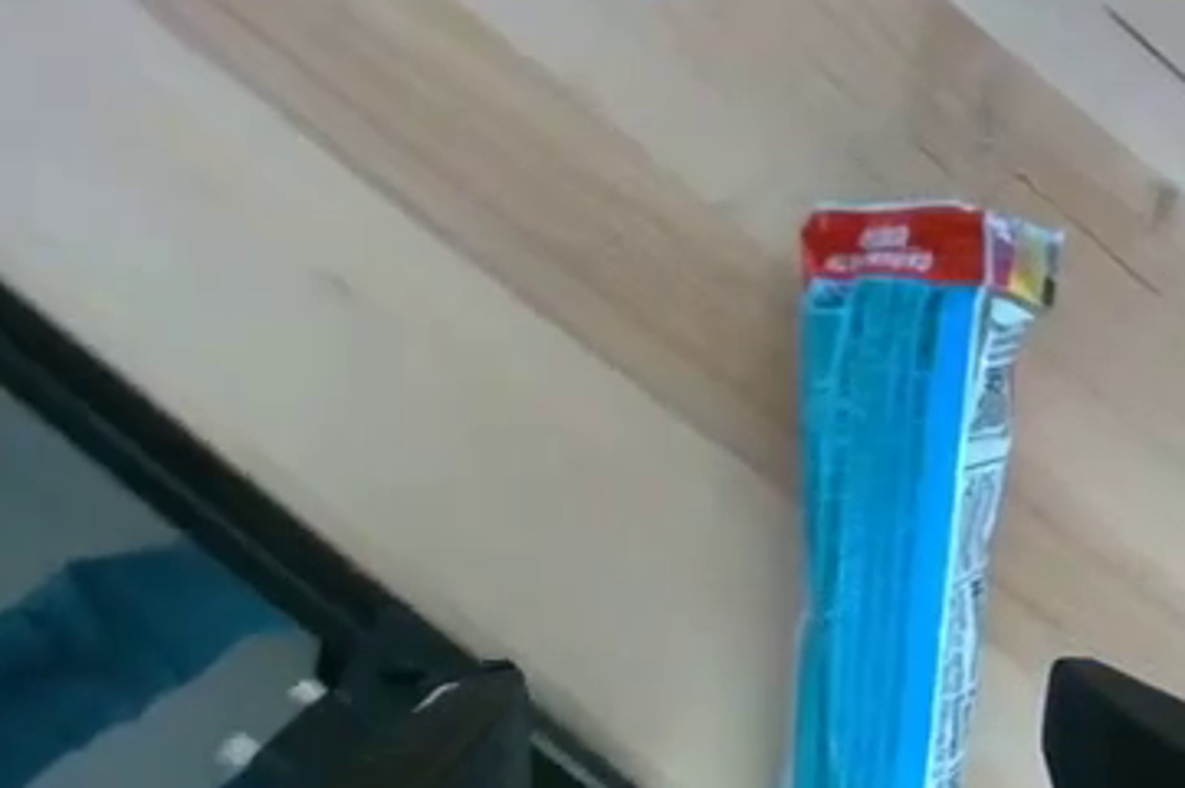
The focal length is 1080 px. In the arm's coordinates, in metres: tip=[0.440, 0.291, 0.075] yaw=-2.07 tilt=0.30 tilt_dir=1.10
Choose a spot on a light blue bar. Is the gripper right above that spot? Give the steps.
Light blue bar: pixel (901, 576)
Spot straight below the gripper: (889, 543)
Gap right in the image ~ 0.002 m
Gap up in the image ~ -0.005 m
Image right, in the arm's axes = (cos(yaw), sin(yaw)) = (cos(-2.07), sin(-2.07)) = (-0.479, -0.878)
Image up, in the arm's axes = (-sin(yaw), cos(yaw)) = (0.878, -0.479)
Move = gap right * image right + gap up * image up = 0.002 * (-0.479, -0.878) + (-0.005) * (0.878, -0.479) = (-0.005, 0.001) m
New position = tip + move = (0.440, 0.291) + (-0.005, 0.001) = (0.435, 0.292) m
Distance to move = sqrt((-0.005)**2 + 0.001**2) = 0.005 m
Lined up (within 0.02 m)? 0.005 < 0.02, so yes
